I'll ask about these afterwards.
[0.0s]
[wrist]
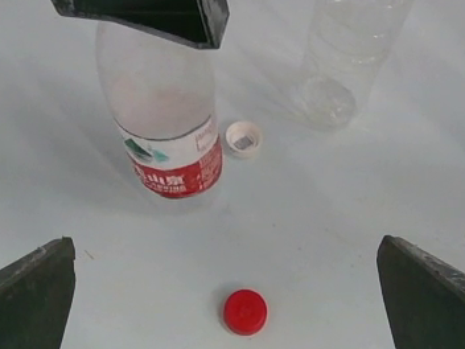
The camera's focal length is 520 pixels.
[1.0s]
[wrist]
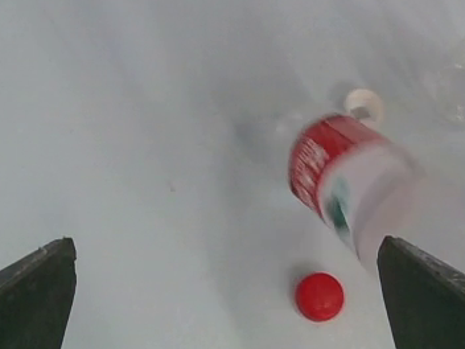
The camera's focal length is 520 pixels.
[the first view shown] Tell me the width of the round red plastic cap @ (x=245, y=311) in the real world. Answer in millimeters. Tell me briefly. Around 33mm, I'd say.
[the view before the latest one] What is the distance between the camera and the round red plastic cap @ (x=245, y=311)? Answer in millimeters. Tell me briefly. 374mm.
